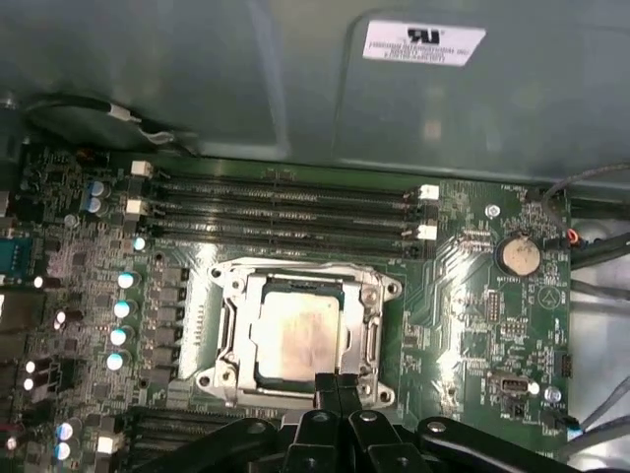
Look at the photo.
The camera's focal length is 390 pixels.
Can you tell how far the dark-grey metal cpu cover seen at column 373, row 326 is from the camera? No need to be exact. 199 millimeters
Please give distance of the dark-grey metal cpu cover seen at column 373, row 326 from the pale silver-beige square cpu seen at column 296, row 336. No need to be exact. 39 millimeters
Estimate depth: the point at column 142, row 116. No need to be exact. 180 millimeters
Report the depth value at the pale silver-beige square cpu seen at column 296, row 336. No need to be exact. 197 millimeters
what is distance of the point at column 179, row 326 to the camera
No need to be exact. 204 millimeters
